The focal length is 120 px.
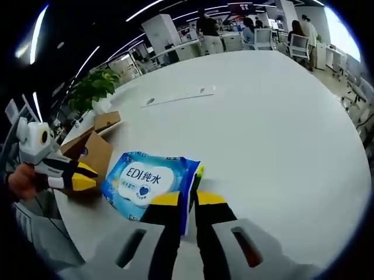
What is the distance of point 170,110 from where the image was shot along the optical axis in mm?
354

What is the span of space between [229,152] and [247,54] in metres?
0.674

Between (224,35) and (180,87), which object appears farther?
(224,35)

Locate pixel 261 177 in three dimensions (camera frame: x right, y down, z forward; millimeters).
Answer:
(110, 58, 153)

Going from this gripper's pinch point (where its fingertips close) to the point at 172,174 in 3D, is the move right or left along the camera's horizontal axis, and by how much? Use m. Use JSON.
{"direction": "left", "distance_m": 0.032}

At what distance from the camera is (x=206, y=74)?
18.08 inches

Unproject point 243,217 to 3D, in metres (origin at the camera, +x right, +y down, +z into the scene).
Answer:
(0.074, 0.107, 0.127)

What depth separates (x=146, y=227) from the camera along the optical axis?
0.177 ft

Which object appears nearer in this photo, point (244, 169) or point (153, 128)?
point (244, 169)

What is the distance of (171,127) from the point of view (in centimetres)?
29.8

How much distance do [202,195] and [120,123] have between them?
0.450 metres

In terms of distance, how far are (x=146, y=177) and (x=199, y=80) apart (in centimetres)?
40.4

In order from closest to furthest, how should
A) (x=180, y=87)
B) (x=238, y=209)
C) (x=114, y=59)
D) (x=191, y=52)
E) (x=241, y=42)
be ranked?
(x=238, y=209), (x=180, y=87), (x=241, y=42), (x=191, y=52), (x=114, y=59)

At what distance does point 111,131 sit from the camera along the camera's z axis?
16.78 inches

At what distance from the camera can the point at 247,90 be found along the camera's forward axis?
29.9cm

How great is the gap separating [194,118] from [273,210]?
248 mm

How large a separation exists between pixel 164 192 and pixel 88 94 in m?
0.718

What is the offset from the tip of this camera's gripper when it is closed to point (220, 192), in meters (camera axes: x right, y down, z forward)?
(0.036, 0.024, 0.035)

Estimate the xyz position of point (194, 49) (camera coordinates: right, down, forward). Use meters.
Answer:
(0.167, -2.164, 2.429)

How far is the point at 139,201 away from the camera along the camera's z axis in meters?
0.146

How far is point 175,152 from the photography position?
242mm

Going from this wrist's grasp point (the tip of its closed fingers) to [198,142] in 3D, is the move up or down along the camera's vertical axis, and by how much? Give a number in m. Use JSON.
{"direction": "up", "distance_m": 0.046}

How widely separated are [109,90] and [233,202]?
79.3 cm

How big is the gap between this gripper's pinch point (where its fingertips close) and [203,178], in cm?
6.1

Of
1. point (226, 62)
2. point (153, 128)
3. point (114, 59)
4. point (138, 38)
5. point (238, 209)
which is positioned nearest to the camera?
point (238, 209)

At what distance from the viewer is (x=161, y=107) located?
1.279 feet

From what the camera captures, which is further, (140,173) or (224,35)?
(224,35)
